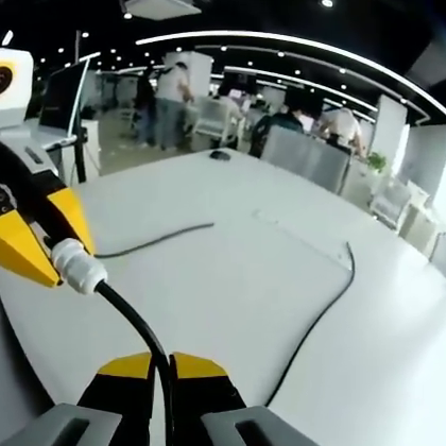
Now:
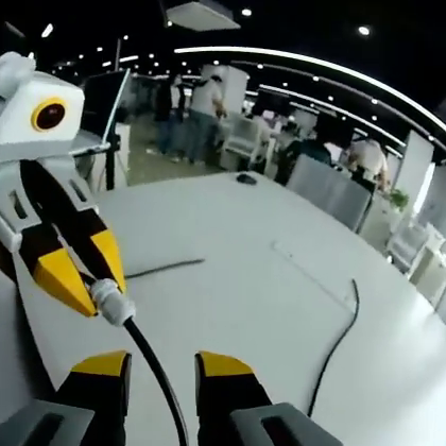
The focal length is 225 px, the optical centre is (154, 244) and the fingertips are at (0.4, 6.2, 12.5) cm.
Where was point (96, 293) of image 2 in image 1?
[57, 257]
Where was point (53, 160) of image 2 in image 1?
[7, 131]
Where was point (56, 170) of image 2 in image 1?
[10, 140]
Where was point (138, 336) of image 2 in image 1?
[119, 301]
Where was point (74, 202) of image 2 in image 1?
[29, 165]
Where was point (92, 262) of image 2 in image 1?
[52, 225]
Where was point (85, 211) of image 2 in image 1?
[41, 173]
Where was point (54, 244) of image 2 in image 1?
[6, 208]
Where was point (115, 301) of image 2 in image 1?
[81, 263]
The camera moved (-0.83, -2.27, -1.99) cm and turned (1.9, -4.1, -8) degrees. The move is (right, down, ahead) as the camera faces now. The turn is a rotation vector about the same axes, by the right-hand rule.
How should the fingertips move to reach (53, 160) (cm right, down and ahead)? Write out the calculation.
Same point in image 1: (7, 131)
Lens distortion: too large to triangulate
Depth by eye ≈ 16.6 cm
Right of the camera ≈ -8.5 cm
Down from the camera ≈ -7.1 cm
From the fingertips = (right, down, depth) − fingertips = (-8.5, -7.1, 16.6) − (0.4, 6.2, 12.5) = (-8.9, -13.3, 4.1) cm
Would the fingertips close on that exact spot? no
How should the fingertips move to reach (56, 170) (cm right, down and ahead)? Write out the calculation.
Same point in image 1: (10, 140)
Lens distortion: too large to triangulate
Depth by eye ≈ 16.2 cm
Right of the camera ≈ -7.9 cm
Down from the camera ≈ -6.0 cm
From the fingertips = (right, down, depth) − fingertips = (-7.9, -6.0, 16.2) − (0.4, 6.2, 12.5) = (-8.3, -12.2, 3.7) cm
Would the fingertips close on that exact spot? no
